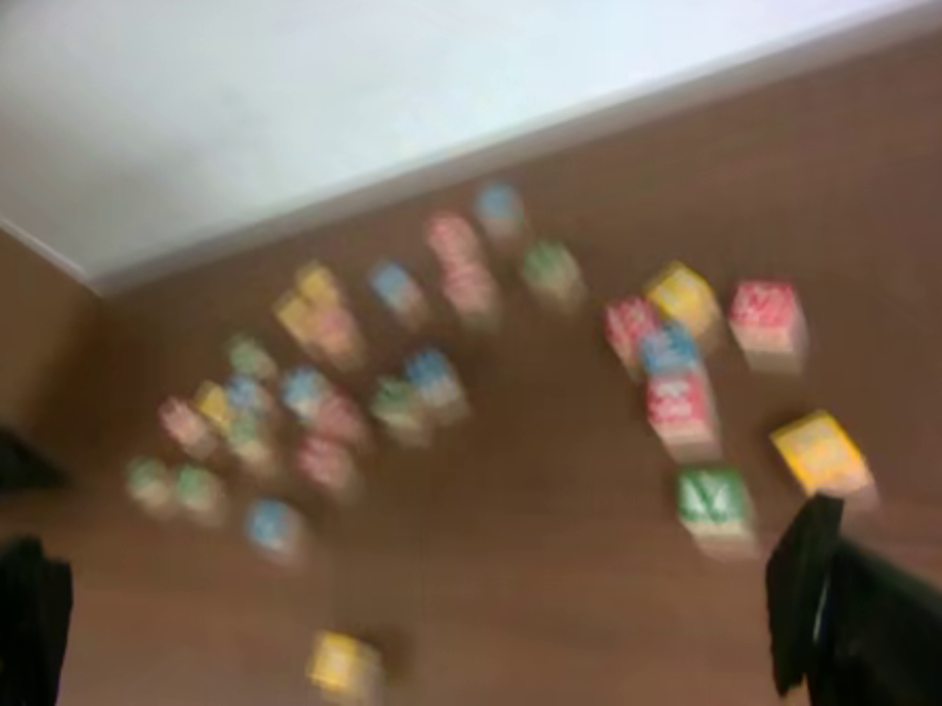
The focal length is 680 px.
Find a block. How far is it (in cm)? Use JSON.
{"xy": [821, 454], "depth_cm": 35.5}
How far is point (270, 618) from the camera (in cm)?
54.4
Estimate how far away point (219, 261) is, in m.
0.923
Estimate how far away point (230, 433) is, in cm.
65.3
